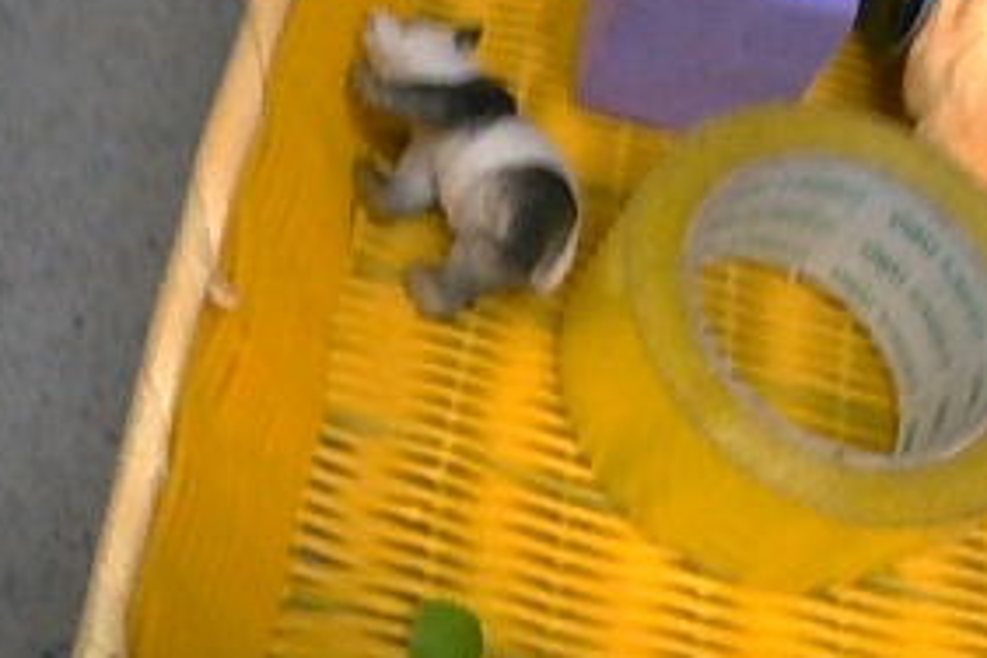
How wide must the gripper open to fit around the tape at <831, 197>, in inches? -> 4.6 in
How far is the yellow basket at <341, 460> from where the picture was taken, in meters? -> 0.329 m
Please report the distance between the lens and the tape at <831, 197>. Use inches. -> 13.7 in
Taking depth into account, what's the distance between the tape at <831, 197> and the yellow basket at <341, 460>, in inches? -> 5.5 in
